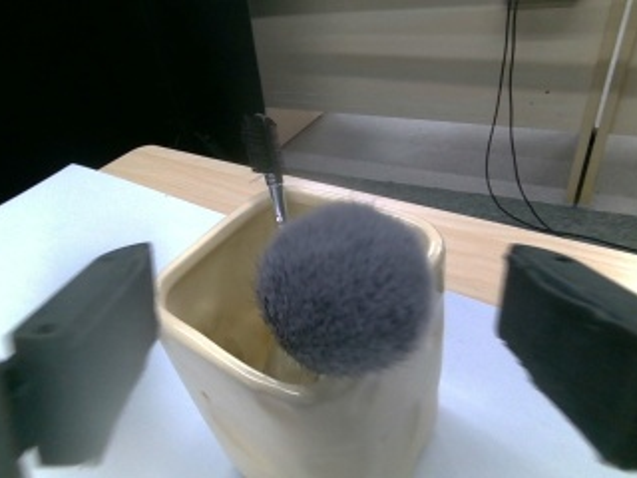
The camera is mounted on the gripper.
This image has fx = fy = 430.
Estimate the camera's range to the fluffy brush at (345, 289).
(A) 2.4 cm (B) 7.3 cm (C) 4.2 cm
(B)
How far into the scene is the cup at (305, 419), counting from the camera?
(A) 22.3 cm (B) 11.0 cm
(B)
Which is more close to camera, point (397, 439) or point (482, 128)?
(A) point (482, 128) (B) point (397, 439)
(B)
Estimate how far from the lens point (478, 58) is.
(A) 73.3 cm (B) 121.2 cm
(B)
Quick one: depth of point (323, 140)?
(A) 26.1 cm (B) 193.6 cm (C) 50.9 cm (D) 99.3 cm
(B)
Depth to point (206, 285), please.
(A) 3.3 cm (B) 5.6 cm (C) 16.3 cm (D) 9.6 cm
(C)
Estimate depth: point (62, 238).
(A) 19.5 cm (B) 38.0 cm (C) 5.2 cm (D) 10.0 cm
(B)
